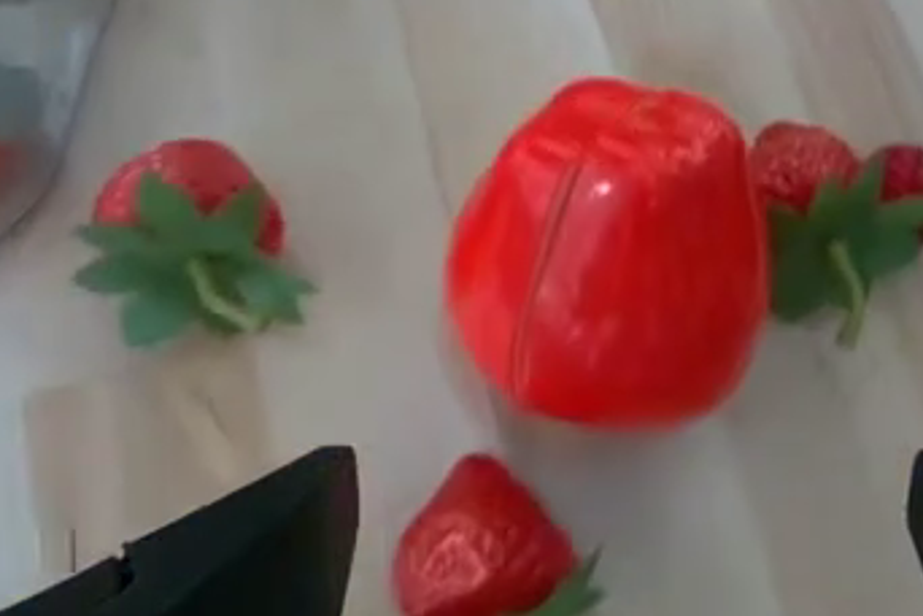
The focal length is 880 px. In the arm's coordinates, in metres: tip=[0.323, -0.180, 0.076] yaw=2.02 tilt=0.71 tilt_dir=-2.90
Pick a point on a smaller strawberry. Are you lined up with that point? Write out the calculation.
Smaller strawberry: at (487, 555)
Going straight down, the gripper lands at: (569, 531)
Offset right in the image ~ -0.015 m
Offset up in the image ~ -0.005 m
Image right, in the arm's axes = (cos(yaw), sin(yaw)) = (cos(2.02), sin(2.02)) = (-0.434, 0.901)
Image up, in the arm's axes = (-sin(yaw), cos(yaw)) = (-0.901, -0.434)
Move = offset right * image right + offset up * image up = -0.015 * (-0.434, 0.901) + (-0.005) * (-0.901, -0.434) = (0.011, -0.011) m
New position = tip + move = (0.323, -0.180) + (0.011, -0.011) = (0.334, -0.191) m
Distance to move = sqrt(0.011**2 + (-0.011)**2) = 0.016 m
Lined up (within 0.02 m)? 0.016 < 0.02, so yes
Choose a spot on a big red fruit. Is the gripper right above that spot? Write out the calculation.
Big red fruit: at (605, 247)
Going straight down, the gripper lands at: (569, 531)
Offset right in the image ~ 0.000 m
Offset up in the image ~ 0.040 m
Image right, in the arm's axes = (cos(yaw), sin(yaw)) = (cos(2.02), sin(2.02)) = (-0.434, 0.901)
Image up, in the arm's axes = (-sin(yaw), cos(yaw)) = (-0.901, -0.434)
Move = offset right * image right + offset up * image up = 0.000 * (-0.434, 0.901) + 0.040 * (-0.901, -0.434) = (-0.036, -0.017) m
New position = tip + move = (0.323, -0.180) + (-0.036, -0.017) = (0.287, -0.197) m
Distance to move = sqrt((-0.036)**2 + (-0.017)**2) = 0.040 m
Lined up (within 0.02 m)? 0.040 >= 0.02, so no
